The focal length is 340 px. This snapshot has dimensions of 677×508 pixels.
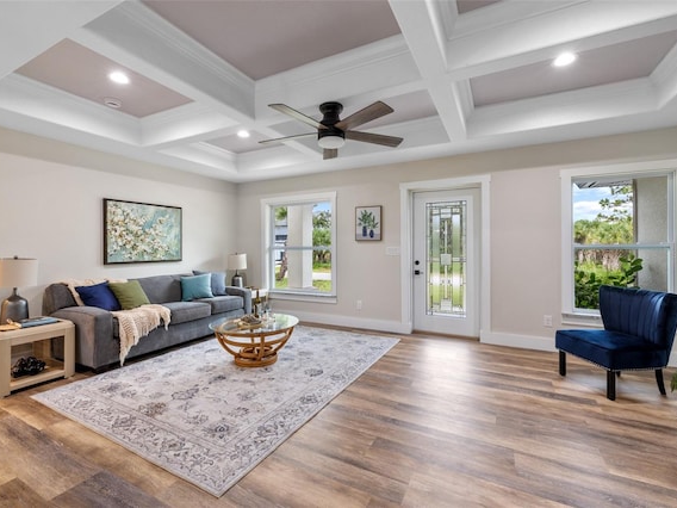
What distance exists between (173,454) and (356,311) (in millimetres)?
3526

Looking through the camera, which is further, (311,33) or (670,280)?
(670,280)

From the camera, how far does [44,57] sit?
262 centimetres

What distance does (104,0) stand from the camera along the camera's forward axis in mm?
1696

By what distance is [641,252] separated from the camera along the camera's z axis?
12.4ft

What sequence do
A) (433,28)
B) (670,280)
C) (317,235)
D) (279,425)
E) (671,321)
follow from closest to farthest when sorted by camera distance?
(433,28), (279,425), (671,321), (670,280), (317,235)

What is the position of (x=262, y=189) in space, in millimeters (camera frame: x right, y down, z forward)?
(-1372, -1172, 6046)

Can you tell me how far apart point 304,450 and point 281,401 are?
664 millimetres

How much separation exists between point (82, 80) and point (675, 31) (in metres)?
4.71

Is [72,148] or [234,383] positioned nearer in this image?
[234,383]

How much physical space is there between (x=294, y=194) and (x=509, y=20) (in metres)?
4.00

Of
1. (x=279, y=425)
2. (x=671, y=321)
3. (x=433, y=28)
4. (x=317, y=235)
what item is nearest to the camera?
(x=433, y=28)

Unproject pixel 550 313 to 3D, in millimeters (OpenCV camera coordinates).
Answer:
(2524, 705, 4067)

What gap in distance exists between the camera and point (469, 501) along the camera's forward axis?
1.67m

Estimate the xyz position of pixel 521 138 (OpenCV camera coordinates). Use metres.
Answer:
(2.06, -1.30, 3.84)

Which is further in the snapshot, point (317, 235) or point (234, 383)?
point (317, 235)

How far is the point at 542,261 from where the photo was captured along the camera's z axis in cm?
409

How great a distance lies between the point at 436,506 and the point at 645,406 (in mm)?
2176

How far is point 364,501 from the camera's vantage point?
1658mm

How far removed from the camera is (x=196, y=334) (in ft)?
14.2

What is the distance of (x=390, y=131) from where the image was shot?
4.26m

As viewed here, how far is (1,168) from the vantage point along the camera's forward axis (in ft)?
10.9

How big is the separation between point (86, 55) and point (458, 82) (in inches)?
120
